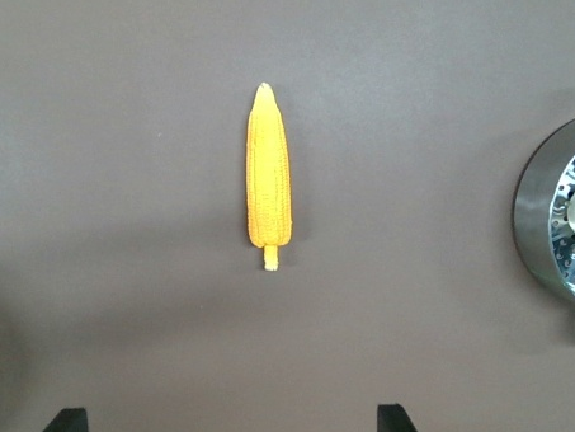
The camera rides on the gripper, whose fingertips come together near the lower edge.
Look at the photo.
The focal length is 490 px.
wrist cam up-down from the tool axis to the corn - Up by 5.6 cm.
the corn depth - 53.6 cm.
